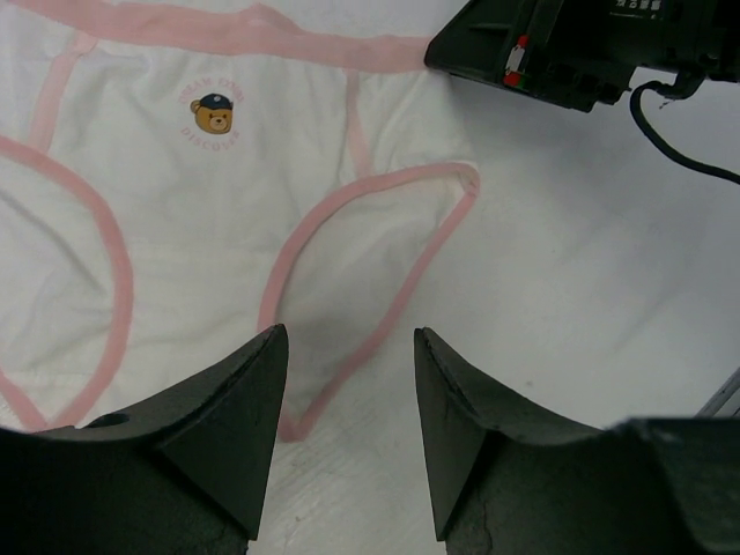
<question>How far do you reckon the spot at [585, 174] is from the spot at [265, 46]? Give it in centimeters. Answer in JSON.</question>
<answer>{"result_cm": 21.4}</answer>
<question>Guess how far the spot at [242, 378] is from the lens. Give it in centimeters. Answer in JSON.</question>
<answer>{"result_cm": 9.7}</answer>
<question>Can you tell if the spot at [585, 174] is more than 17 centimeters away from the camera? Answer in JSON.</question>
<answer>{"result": true}</answer>
